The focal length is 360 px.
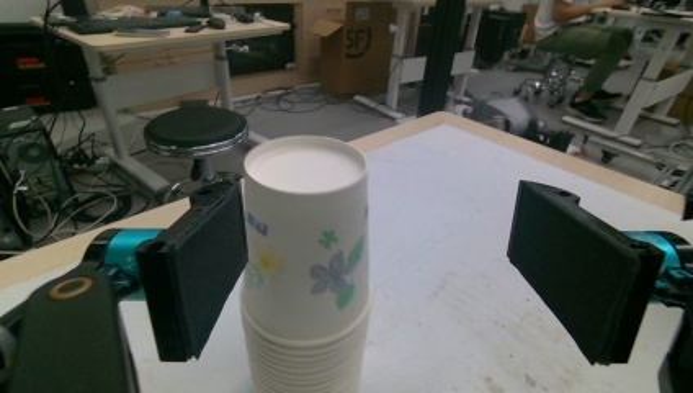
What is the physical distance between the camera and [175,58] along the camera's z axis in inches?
67.31

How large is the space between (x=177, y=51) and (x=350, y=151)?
6.204 ft

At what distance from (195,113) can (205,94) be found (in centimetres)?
116.3

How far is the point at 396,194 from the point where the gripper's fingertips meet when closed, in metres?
0.36

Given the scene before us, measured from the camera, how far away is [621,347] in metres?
0.07

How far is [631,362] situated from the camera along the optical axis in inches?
11.10

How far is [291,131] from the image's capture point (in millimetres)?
2144

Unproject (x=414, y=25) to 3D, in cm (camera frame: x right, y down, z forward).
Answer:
(43.4, -109.5, 226.8)

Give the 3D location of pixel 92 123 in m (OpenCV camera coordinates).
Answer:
(-1.494, -0.426, 2.067)

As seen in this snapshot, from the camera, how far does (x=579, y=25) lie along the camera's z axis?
245.1 cm

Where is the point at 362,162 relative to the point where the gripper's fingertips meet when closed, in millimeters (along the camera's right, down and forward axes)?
(-3, -22, 40)

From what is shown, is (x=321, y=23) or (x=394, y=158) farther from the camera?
(x=321, y=23)

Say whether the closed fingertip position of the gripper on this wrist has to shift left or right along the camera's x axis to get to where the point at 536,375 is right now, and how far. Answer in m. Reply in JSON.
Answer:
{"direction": "right", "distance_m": 0.135}

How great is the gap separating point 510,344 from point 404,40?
219.0 cm

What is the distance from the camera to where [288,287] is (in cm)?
15.5

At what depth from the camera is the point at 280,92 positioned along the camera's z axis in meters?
2.73

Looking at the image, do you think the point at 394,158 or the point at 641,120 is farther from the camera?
the point at 641,120

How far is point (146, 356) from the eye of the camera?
26.3cm

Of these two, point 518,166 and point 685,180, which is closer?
point 518,166

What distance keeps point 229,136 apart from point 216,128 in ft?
0.20

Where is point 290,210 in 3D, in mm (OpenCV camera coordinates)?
(-22, 5, 137)

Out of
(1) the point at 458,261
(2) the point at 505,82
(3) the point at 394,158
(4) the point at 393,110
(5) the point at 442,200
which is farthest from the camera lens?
(2) the point at 505,82

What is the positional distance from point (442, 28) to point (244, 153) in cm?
111.0

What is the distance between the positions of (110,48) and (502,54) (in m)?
4.00

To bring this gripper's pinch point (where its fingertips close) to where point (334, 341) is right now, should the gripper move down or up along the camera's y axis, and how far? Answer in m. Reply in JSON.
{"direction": "down", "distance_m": 0.064}

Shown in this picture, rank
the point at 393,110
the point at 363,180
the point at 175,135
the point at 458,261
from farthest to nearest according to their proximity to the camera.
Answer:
1. the point at 393,110
2. the point at 175,135
3. the point at 458,261
4. the point at 363,180

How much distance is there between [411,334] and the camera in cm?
29.2
